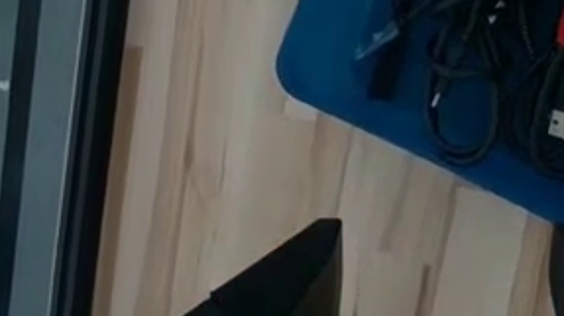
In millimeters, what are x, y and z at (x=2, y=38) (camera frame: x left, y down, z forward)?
(711, -314, 1800)

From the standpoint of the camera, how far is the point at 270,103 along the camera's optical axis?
1.376 ft

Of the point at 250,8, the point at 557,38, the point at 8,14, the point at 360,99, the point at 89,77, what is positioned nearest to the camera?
the point at 557,38

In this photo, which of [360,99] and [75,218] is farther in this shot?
[75,218]

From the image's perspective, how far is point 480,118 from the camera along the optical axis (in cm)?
31.6

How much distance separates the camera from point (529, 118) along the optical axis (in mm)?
293

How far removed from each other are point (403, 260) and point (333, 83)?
0.116 m

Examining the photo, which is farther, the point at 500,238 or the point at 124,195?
the point at 124,195

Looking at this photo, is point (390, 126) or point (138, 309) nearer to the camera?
point (390, 126)

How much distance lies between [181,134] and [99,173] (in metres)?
0.075

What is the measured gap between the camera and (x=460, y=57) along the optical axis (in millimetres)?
301

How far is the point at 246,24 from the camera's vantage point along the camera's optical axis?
424mm

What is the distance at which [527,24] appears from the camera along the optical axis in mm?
296

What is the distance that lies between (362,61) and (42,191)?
1.550 m

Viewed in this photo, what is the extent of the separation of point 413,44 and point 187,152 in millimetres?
180

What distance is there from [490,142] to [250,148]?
0.179 meters

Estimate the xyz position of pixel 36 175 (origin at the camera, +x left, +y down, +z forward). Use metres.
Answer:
(0.617, 0.044, 1.771)

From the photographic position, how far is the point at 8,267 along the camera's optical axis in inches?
72.45

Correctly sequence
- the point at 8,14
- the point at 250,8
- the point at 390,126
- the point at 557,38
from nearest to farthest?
the point at 557,38
the point at 390,126
the point at 250,8
the point at 8,14

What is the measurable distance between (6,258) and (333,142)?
164.7cm

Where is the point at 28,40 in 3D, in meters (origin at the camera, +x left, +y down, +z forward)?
(0.633, -0.303, 1.755)

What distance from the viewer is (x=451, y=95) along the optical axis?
1.050ft

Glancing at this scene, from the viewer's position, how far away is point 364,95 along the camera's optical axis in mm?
362
